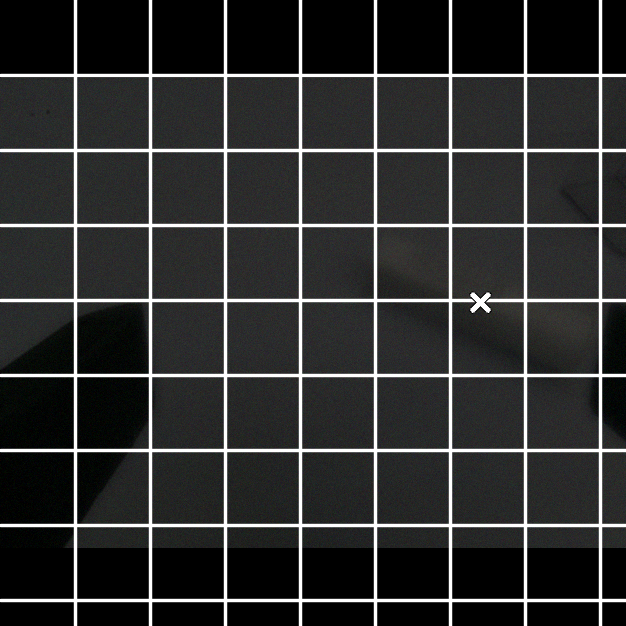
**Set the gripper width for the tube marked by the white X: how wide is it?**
0.9 in

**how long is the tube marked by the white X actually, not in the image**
3.4 in

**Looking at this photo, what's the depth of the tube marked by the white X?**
7.0 in

